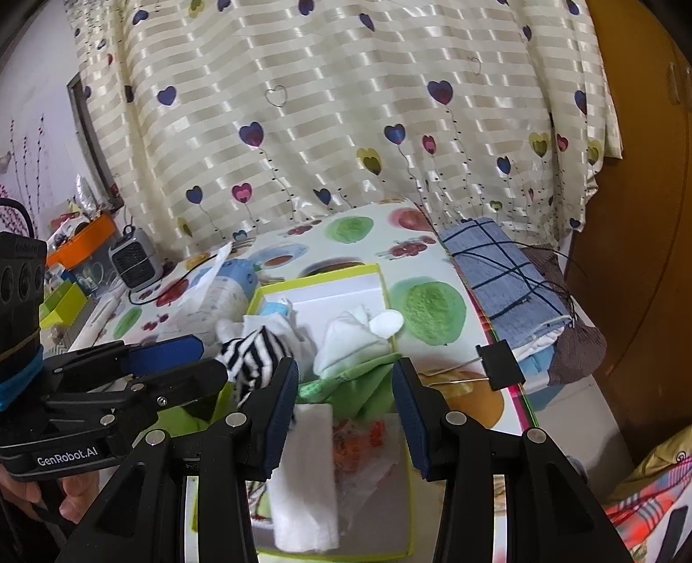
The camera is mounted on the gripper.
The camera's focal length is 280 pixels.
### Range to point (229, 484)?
4.9 cm

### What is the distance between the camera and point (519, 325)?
44.9 cm

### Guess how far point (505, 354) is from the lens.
21.3 cm

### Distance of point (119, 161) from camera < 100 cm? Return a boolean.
true

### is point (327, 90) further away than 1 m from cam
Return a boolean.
false

